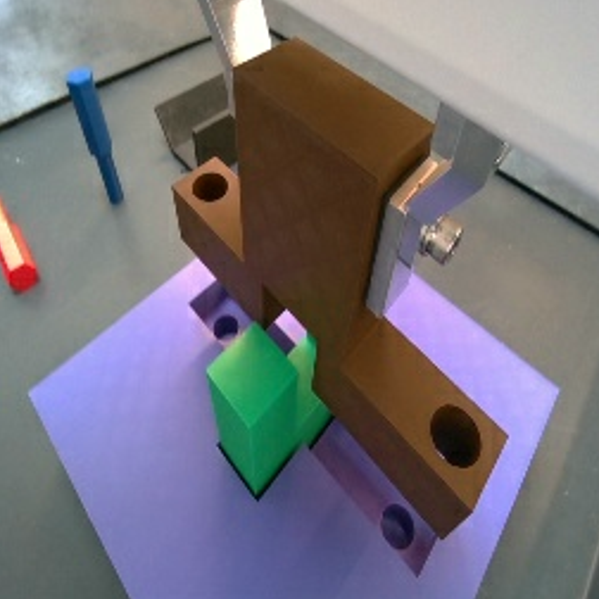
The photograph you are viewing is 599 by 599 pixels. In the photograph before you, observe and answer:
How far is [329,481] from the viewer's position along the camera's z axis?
197 millimetres

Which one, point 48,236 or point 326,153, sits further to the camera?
point 48,236

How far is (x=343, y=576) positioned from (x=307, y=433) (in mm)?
60

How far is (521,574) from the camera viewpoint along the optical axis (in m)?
0.23

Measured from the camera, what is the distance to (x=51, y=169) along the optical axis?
41.3 centimetres

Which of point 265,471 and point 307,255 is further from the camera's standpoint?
point 265,471

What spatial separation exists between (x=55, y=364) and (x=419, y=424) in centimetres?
27.7

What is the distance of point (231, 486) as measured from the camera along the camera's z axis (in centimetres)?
19.3

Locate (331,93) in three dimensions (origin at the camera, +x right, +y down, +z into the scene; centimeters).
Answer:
(1.1, -5.1, 12.3)

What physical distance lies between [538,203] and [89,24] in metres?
0.59

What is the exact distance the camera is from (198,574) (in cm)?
17.2

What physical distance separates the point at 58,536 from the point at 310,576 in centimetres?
16.4

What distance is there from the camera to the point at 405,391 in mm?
154

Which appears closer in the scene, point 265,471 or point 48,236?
point 265,471

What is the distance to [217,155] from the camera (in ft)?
1.33

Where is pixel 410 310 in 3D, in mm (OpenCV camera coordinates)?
(77, 6, 259)

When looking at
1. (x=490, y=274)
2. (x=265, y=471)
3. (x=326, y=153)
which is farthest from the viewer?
(x=490, y=274)

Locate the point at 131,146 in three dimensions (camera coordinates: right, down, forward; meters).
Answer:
(-0.201, -0.138, 0.442)

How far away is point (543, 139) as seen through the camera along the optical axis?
0.06 meters

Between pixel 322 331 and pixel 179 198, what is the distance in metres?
0.11

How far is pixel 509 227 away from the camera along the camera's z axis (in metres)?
0.39

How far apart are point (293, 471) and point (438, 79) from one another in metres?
0.17

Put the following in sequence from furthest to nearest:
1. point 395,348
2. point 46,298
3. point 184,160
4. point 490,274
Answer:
1. point 184,160
2. point 490,274
3. point 46,298
4. point 395,348
